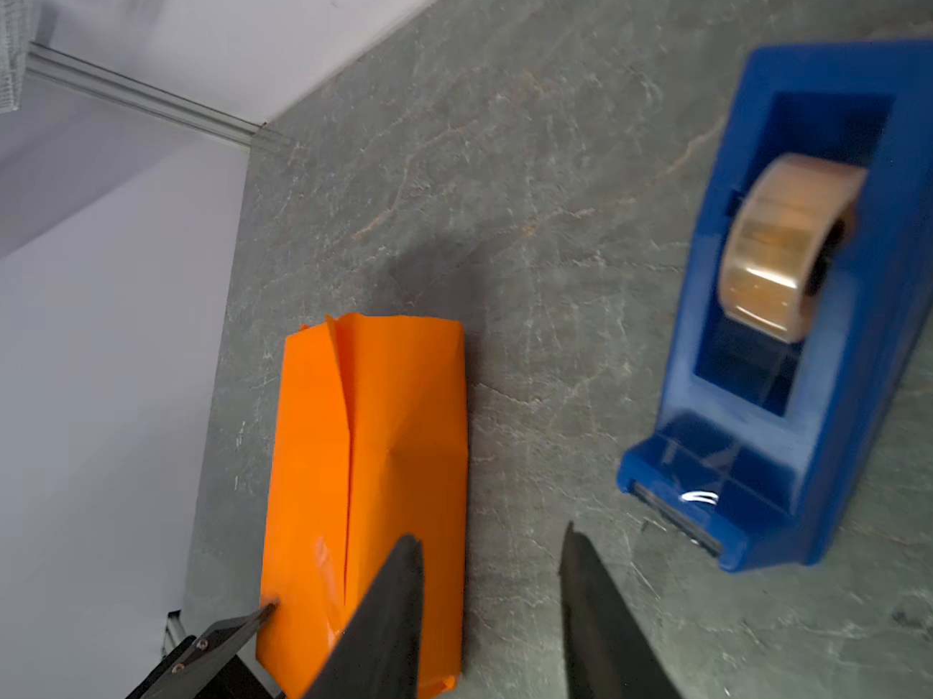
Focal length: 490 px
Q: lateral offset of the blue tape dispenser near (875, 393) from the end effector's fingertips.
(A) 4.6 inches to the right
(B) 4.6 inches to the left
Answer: (A) 4.6 inches to the right
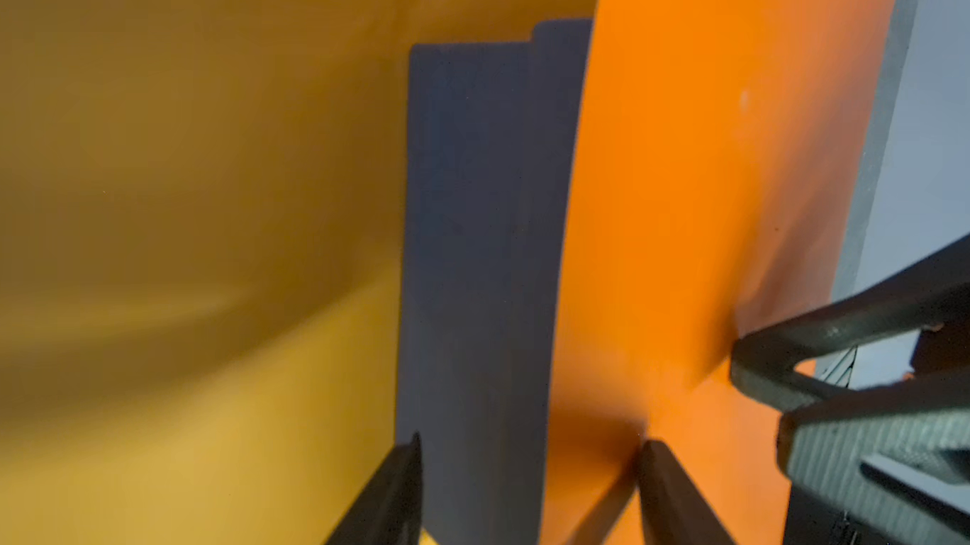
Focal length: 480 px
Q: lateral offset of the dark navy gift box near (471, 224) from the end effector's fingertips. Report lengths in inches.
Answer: 0.4 inches to the left.
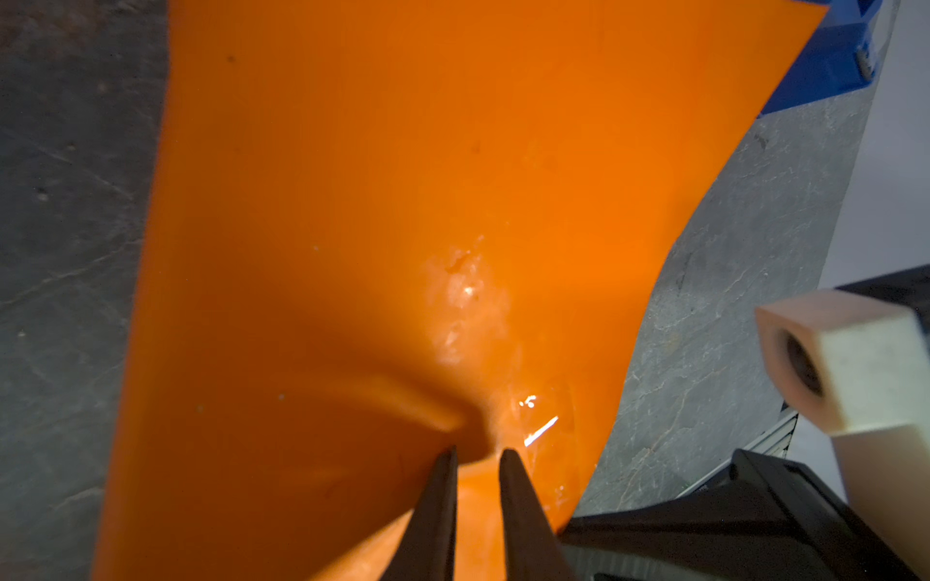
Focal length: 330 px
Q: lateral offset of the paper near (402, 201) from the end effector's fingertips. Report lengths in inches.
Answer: 0.5 inches to the left.
